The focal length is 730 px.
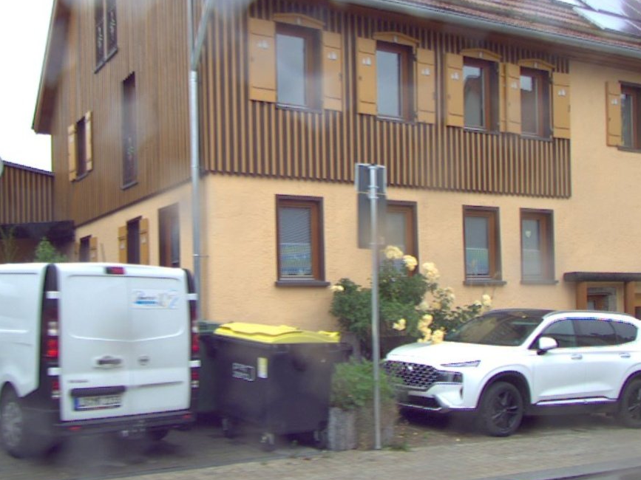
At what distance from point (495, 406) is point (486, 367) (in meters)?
0.55

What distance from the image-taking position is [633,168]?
17050 mm

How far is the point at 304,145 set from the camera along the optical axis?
12103mm

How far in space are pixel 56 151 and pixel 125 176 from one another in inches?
198

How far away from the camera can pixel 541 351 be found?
10.6m

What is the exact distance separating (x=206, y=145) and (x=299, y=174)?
1.76 metres

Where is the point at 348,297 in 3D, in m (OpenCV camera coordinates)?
(0.41, 0.86, 11.57)

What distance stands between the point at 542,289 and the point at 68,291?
10.8 meters

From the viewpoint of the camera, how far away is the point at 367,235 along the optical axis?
871cm

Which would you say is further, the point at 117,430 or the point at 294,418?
the point at 294,418

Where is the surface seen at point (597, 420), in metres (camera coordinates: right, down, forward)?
(4.02, 2.59, 11.35)

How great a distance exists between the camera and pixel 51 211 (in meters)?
18.6

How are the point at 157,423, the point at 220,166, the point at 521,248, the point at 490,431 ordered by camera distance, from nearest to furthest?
the point at 157,423 < the point at 490,431 < the point at 220,166 < the point at 521,248

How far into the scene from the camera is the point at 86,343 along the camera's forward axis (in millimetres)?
6762

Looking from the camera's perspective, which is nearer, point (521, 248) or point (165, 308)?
point (165, 308)

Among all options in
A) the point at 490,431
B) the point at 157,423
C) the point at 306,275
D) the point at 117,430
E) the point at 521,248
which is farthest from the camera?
the point at 521,248

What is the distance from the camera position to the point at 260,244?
38.0 feet

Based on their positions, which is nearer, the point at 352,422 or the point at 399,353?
the point at 352,422

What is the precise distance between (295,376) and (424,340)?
3.38m

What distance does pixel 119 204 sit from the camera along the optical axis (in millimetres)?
14250

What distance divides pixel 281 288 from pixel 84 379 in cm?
531

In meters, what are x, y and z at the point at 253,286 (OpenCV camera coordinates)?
(-1.07, 0.70, 11.46)

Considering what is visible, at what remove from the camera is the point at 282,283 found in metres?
11.8
